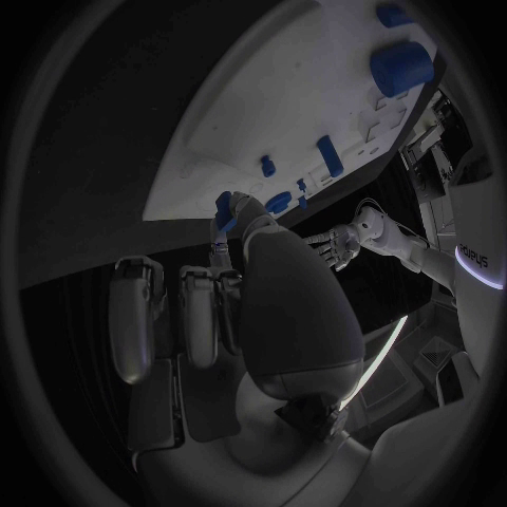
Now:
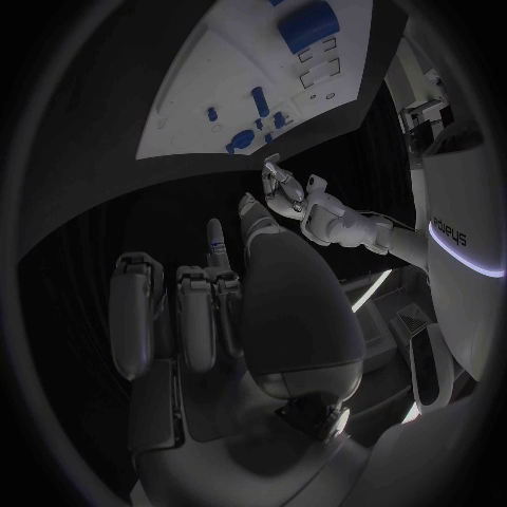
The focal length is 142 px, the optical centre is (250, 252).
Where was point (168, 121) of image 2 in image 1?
[198, 169]
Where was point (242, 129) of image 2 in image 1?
[281, 191]
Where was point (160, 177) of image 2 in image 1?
[175, 244]
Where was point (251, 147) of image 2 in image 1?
[285, 210]
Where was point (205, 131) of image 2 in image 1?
[243, 191]
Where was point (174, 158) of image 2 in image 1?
[196, 223]
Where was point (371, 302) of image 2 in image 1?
[393, 351]
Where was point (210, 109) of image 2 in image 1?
[265, 158]
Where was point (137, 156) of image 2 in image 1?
[145, 216]
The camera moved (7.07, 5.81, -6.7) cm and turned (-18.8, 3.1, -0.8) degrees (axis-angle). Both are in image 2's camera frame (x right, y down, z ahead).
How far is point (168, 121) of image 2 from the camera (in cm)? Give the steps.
Match in image 1: (198, 169)
Lens distortion: too large to triangulate
Depth by eye ~ 16.3 cm
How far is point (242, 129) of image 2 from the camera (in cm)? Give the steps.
Match in image 1: (281, 191)
Lens distortion: too large to triangulate
Depth by eye ~ 29.2 cm
